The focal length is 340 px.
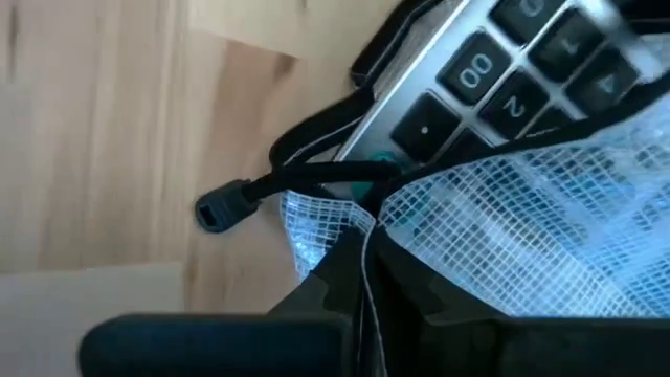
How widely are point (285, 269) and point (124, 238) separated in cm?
4.4

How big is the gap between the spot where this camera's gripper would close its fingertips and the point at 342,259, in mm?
29

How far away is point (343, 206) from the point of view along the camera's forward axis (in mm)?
99

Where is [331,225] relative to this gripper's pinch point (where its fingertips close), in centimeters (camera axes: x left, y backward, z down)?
(1.1, 0.9, -0.8)

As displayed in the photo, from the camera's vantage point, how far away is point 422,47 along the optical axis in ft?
0.33

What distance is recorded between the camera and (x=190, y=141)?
0.09m

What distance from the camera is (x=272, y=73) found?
109 millimetres

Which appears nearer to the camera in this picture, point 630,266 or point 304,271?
point 304,271

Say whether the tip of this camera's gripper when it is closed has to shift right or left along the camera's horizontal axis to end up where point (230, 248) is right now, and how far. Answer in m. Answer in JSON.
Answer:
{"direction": "left", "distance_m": 0.039}

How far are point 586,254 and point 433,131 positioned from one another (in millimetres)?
77

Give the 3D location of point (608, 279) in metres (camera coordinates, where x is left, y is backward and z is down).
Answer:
(-0.104, -0.126, 0.034)

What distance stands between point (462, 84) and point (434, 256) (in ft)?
0.18

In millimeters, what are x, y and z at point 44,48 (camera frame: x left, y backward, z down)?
(65, -76, -32)

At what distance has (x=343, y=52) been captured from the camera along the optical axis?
0.419 feet

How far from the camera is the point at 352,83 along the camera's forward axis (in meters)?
0.13

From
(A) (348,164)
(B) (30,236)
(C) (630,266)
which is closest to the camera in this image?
(B) (30,236)

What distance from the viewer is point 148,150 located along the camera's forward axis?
0.280ft

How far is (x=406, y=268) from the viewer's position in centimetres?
7.6

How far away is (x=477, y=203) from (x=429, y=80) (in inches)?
1.76

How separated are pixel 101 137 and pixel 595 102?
5.65 inches

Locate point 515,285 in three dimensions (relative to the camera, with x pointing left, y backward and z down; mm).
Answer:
(-64, -119, 34)

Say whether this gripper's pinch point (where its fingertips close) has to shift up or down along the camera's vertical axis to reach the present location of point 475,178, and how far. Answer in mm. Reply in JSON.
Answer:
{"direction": "up", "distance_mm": 22}

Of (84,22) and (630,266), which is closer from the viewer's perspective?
(84,22)

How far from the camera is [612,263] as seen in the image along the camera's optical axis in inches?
4.92

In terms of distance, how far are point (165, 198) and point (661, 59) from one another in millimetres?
154

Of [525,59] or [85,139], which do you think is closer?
[85,139]

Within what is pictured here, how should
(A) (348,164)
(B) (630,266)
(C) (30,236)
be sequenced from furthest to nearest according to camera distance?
(B) (630,266) > (A) (348,164) > (C) (30,236)
